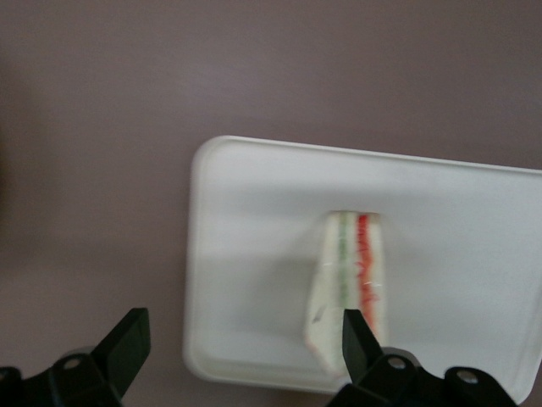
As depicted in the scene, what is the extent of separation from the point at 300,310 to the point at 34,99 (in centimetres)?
33.9

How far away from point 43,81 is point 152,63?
0.107 m

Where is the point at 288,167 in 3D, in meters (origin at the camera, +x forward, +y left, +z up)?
(0.319, -0.015, 0.039)

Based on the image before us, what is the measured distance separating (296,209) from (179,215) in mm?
120

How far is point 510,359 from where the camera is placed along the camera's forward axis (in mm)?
355

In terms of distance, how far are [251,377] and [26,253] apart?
11.04 inches

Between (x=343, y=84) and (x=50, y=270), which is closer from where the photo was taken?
(x=343, y=84)

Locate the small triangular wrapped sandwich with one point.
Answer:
[348,280]

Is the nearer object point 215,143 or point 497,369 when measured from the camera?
point 215,143

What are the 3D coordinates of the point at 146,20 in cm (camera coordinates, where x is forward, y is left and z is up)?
(29.6, 11.5, 17.0)

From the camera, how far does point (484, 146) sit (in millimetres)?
310

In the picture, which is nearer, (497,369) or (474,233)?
(474,233)

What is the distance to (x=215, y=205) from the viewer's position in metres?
0.329

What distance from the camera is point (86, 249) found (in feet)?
1.137

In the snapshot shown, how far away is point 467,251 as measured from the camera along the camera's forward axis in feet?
1.086

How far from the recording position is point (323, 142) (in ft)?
1.031

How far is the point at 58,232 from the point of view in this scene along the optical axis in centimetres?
34.4

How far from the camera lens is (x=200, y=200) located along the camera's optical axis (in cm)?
32.9
